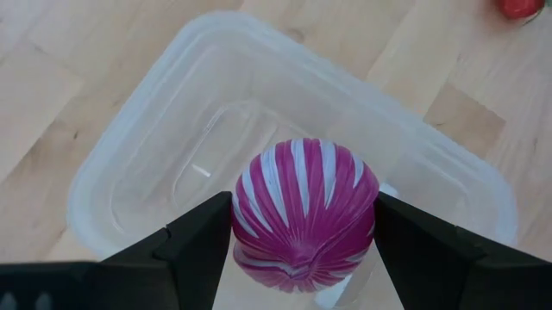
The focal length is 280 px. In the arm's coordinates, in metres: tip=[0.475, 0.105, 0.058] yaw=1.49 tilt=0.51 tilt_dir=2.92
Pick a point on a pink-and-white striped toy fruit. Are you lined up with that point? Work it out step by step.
Pink-and-white striped toy fruit: at (304, 213)
Where the gripper would land: (304, 206)
Error right in the picture ≈ -0.004 m
Error up in the picture ≈ -0.002 m
Picture right, in the arm's axes = (cos(yaw), sin(yaw)) = (cos(1.49), sin(1.49)) = (0.081, 0.997)
Picture up, in the arm's axes = (-sin(yaw), cos(yaw)) = (-0.997, 0.081)
Move = error right · picture right + error up · picture up = -0.004 · (0.081, 0.997) + (-0.002) · (-0.997, 0.081) = (0.002, -0.004) m
New position = tip + move = (0.475, 0.105) + (0.002, -0.004) = (0.477, 0.101) m
Distance to move = √(0.002² + (-0.004)²) = 0.004 m
Lined up (within 0.02 m)? 0.004 < 0.02, so yes
